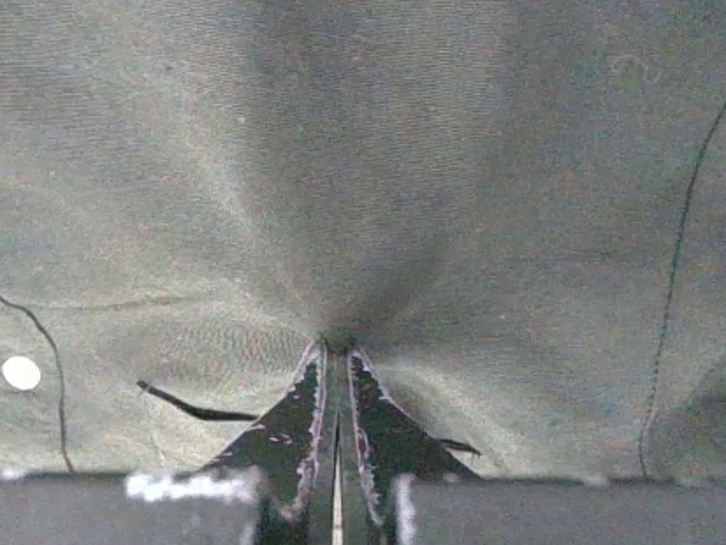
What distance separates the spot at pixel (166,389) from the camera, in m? From where the picture was taken, the spot at pixel (166,389) is about 0.208 metres away.
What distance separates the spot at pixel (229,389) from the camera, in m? From where the picture was taken, the spot at pixel (229,389) is about 0.200 metres away.
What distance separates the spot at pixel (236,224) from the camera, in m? From where the picture was taken, the spot at pixel (236,224) is about 0.164 metres away.
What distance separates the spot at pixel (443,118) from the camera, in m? From where the picture was taken, the spot at pixel (443,118) is about 0.140 metres away.
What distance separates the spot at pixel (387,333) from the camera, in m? From where the picture was taken, the spot at pixel (387,333) is about 0.172 metres away.
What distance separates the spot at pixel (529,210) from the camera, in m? From where the picture was taken, the spot at pixel (529,210) is about 0.149 metres away.
